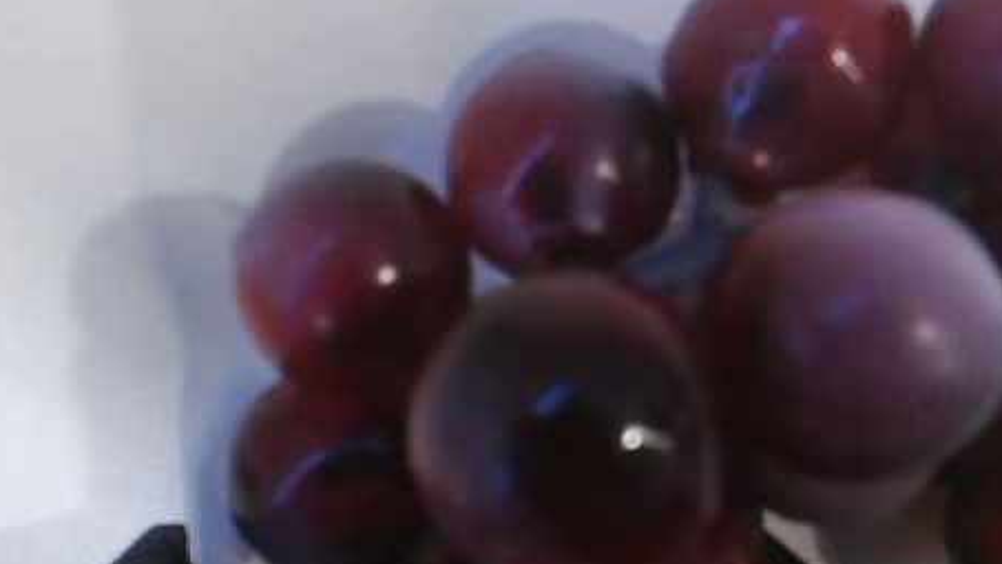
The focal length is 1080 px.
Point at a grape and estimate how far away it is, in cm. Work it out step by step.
Position in the image: (565, 155)
Opposite edges: (449, 170), (678, 147)
Size in pixels = √((678 - 449)² + (170 - 147)²) = 230 px
True size ≈ 2.0 cm
Depth = focal length · true size / size in pixels = 1080 · 2.0 / 230 = 9.4 cm
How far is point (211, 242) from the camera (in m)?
0.110
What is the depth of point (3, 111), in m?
0.106
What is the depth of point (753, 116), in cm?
8.9
